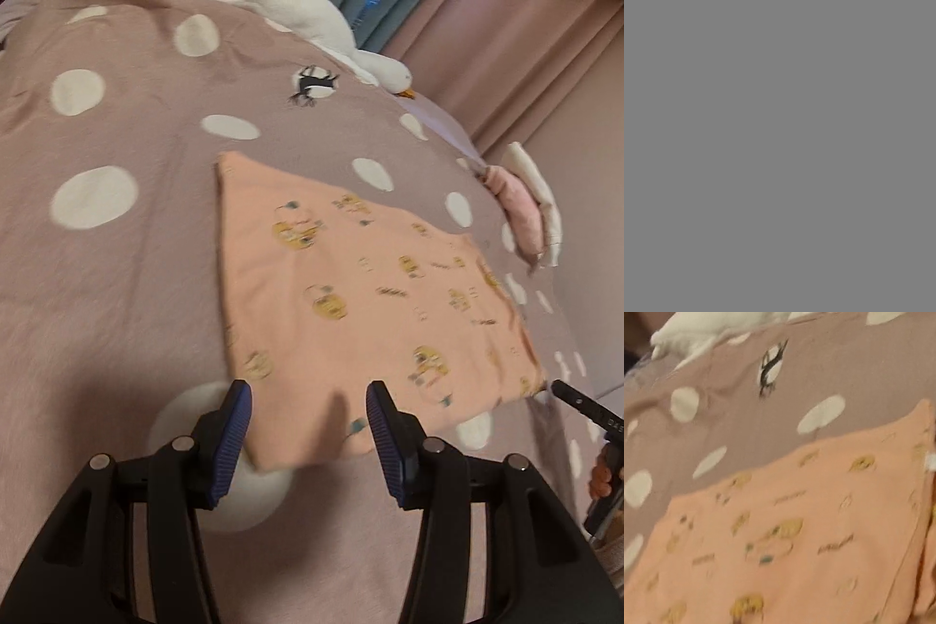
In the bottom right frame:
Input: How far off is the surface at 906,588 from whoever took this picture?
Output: 5.9 in
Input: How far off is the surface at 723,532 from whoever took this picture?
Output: 12.6 in
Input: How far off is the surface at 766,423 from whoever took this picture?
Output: 20.1 in
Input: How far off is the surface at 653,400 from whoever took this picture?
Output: 26.9 in
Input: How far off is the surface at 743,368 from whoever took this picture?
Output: 24.0 in
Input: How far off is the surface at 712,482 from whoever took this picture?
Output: 18.6 in
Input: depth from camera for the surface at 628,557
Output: 18.9 in
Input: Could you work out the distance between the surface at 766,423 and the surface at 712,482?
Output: 4.5 in
